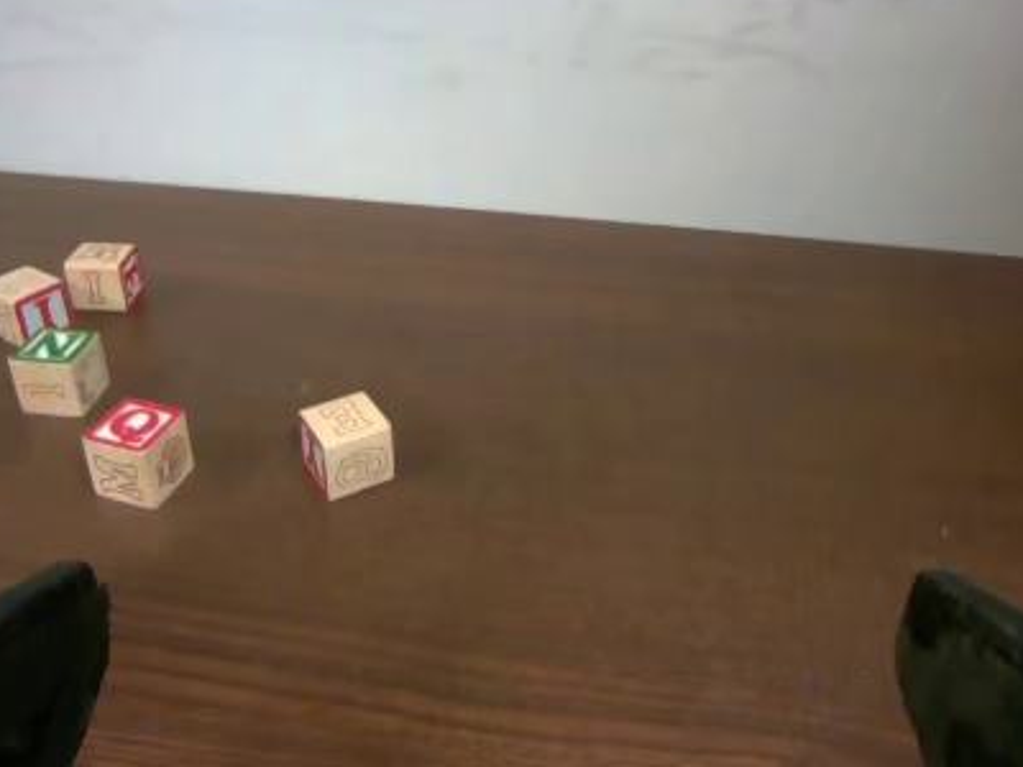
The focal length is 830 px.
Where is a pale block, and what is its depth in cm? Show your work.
Position in the image: (343, 423)
Edges: (333, 402), (362, 490)
Span in the image = sqrt((362 - 333)**2 + (490 - 402)**2) = 93 px
Physical span ~ 3.9 cm
Depth = focal length * physical span / span in the image = 830 * 3.9 / 93 = 34.8 cm
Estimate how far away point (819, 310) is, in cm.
52.6
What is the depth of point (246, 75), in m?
0.598
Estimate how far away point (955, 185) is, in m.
0.594
